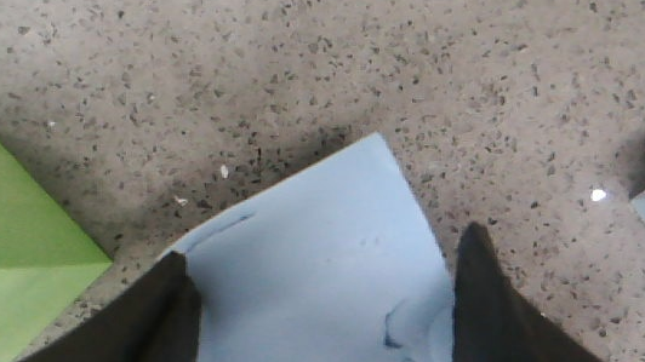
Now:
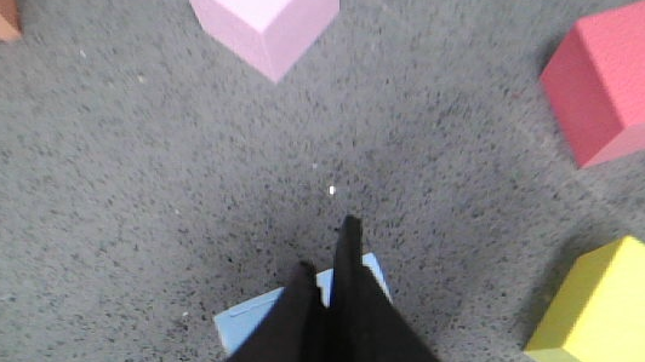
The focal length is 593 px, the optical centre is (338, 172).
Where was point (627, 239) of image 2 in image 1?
out of view
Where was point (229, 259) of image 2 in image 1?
[595, 6]
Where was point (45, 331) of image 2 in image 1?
[272, 52]
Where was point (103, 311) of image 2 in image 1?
[371, 44]
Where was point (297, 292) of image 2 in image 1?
on the gripper
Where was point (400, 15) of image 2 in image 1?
out of view
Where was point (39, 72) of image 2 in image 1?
out of view
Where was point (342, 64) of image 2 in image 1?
out of view
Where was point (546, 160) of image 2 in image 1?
out of view
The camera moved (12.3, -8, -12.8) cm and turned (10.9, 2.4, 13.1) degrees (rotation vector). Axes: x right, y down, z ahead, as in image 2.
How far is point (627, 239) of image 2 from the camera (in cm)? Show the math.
In image 1: out of view, so can't triangulate
Estimated depth ≈ 26.4 cm
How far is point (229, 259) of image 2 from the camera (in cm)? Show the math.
In image 1: (595, 6)
Lens distortion: small
With the camera's turn undone = (595, 6) rotated by (-10.9, -2.4, -13.1) degrees = (527, 76)
Disparity in x = 527 − 229 = 298 px
Pixels from centre = 527 − 338 = 189 px
Depth = (focal length × move right − pixels from centre × move ahead) / disparity = (593 × 12.3 − 189 × (-12.8)) / 298 = (7293.9 − (-2419.2)) / 298 = 9713.1 / 298 = 32.6 cm
